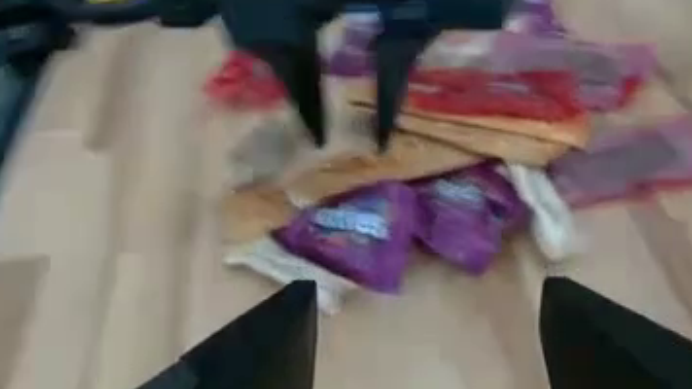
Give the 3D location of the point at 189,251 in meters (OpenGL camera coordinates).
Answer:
(-0.089, -0.033, -0.368)

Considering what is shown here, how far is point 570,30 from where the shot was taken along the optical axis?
471 mm

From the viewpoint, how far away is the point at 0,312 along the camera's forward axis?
1.173 feet

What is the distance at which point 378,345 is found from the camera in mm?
306

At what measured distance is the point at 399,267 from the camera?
330 mm

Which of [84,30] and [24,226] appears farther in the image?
[84,30]

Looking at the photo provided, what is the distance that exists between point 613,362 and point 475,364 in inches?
8.68

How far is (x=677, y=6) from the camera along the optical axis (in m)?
0.47

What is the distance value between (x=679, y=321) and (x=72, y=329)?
12.04 inches

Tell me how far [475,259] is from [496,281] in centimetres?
1.6

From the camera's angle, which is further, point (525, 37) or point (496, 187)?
point (525, 37)

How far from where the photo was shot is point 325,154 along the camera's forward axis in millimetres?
407

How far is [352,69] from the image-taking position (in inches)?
18.28

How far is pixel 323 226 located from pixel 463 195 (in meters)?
0.08

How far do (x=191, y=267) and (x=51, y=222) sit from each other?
0.362ft

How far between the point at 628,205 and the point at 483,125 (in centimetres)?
10.1

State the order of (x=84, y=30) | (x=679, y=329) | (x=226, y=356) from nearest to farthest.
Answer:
(x=226, y=356), (x=679, y=329), (x=84, y=30)

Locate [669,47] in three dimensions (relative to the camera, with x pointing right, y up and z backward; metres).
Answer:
(0.229, 0.104, -0.437)

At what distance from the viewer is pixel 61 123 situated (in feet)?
1.58

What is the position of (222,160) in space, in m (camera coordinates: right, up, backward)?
(-0.081, 0.022, -0.422)

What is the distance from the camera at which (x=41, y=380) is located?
1.055 feet

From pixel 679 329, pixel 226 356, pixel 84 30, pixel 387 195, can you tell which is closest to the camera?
pixel 226 356

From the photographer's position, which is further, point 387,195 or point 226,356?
point 387,195
